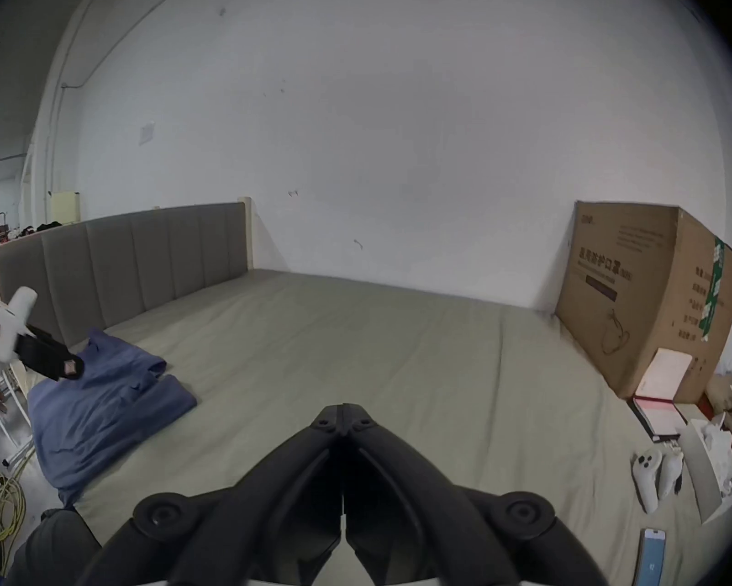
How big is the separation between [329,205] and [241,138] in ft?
2.112

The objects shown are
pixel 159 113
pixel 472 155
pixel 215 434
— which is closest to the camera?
pixel 215 434

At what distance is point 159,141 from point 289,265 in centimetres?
143.4

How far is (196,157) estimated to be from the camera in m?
1.201

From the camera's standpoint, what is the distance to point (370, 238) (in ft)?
3.648

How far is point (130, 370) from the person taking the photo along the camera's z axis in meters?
0.394

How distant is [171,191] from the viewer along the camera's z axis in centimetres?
132.5

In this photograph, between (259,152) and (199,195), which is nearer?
(259,152)

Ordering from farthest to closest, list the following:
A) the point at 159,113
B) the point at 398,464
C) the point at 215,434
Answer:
the point at 159,113
the point at 215,434
the point at 398,464

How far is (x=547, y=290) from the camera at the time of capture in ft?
3.171

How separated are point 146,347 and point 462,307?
102.5 cm

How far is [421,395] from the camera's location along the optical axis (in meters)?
0.465

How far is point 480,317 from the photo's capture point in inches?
33.62

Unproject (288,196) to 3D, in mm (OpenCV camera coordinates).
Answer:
(-362, -464, 1145)

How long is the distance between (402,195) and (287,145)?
59.3 cm

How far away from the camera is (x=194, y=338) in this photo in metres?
0.569

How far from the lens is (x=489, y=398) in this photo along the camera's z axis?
45.8cm

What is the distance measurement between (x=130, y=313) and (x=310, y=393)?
0.724 m

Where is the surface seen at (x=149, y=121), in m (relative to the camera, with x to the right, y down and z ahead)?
(-1.601, -1.350, 1.203)

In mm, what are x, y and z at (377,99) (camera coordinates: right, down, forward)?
(70, -820, 907)

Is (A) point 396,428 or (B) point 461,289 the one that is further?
(B) point 461,289

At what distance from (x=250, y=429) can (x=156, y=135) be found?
2.095 metres

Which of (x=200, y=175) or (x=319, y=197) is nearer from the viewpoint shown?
(x=319, y=197)
